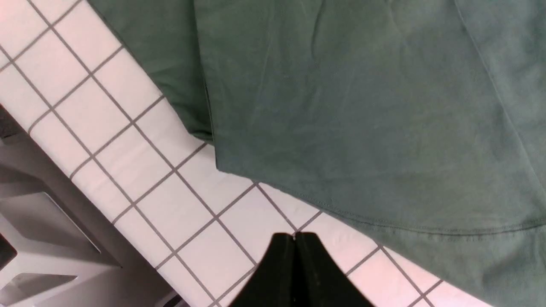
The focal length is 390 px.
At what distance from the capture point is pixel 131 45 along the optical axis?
0.30m

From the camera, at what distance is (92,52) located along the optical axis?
30.2 centimetres

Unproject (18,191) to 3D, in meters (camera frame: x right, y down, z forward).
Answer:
(-0.334, 0.040, 0.495)

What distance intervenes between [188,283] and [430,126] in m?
0.22

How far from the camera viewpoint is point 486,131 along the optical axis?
28.1 cm

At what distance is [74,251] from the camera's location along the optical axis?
0.47m

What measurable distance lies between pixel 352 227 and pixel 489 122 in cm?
12.5

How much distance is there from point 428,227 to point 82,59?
0.29 meters

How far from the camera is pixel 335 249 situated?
0.29m

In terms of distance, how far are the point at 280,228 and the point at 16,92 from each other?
23.4cm

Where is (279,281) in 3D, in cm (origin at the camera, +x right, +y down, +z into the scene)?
(0.0, 2.7, 8.5)

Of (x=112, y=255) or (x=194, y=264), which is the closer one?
(x=194, y=264)

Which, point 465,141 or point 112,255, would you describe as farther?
point 112,255

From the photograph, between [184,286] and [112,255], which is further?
[112,255]

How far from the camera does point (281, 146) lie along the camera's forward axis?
0.29 meters

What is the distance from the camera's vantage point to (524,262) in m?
0.28

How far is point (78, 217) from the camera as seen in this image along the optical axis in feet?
1.82

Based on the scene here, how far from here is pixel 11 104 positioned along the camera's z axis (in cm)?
30.7

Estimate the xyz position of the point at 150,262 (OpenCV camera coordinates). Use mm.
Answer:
(-102, 80, 304)

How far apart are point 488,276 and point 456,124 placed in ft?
0.37

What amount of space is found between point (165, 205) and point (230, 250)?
61mm
